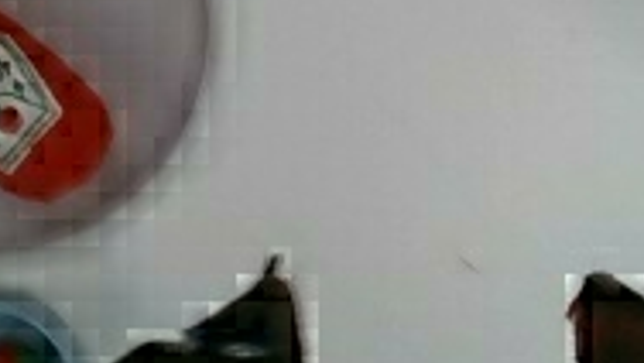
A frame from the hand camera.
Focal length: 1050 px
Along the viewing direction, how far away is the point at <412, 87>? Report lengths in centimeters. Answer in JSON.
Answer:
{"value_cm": 59.6}
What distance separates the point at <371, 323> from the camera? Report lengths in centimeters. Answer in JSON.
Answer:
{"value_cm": 59.8}
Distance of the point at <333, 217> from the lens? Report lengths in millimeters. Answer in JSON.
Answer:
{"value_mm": 594}
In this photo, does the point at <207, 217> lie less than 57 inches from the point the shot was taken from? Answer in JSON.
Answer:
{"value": true}
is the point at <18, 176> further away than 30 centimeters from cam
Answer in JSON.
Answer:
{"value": true}
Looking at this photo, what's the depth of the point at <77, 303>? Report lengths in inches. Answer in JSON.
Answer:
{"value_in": 22.8}
